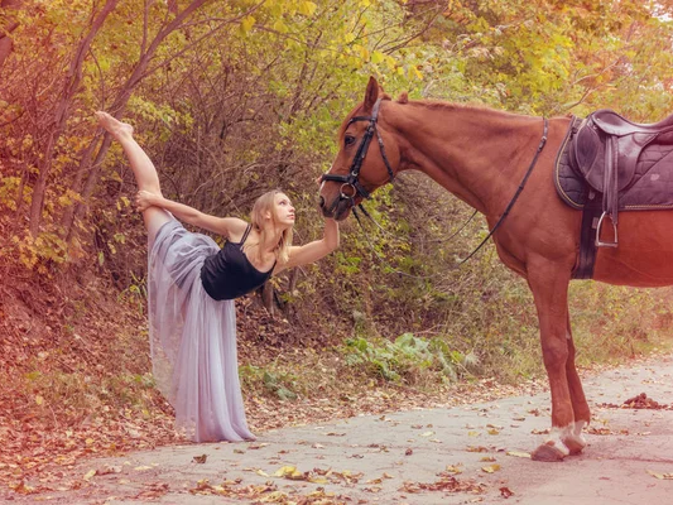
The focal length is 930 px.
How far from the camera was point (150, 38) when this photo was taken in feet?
35.6

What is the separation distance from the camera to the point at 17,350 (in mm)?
9802

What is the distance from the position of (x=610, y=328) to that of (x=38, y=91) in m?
10.8

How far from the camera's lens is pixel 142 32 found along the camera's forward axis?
1040 centimetres

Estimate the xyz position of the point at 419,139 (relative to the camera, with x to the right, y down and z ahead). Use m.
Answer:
(0.61, -0.83, 6.80)

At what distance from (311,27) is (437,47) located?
4316 mm

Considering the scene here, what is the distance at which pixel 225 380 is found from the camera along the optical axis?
24.4ft

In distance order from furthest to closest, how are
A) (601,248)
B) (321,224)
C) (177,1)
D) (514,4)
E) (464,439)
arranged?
1. (514,4)
2. (321,224)
3. (177,1)
4. (464,439)
5. (601,248)

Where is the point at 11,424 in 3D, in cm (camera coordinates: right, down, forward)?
(-264, 140, 754)

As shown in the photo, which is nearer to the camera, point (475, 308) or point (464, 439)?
point (464, 439)

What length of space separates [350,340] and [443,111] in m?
6.12

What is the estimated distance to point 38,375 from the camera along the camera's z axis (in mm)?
8619

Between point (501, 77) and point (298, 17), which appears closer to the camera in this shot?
point (298, 17)

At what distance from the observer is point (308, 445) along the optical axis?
7076 millimetres

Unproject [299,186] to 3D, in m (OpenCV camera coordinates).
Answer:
(-0.49, -0.88, 12.35)

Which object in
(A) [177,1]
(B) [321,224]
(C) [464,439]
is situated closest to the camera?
(C) [464,439]

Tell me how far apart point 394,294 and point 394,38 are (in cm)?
392

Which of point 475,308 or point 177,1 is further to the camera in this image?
point 475,308

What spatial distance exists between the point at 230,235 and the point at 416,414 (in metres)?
2.85

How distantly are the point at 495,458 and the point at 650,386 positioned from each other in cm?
662

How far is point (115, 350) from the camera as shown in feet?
33.4

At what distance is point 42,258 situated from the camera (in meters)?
10.9

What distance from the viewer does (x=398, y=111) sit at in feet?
22.4
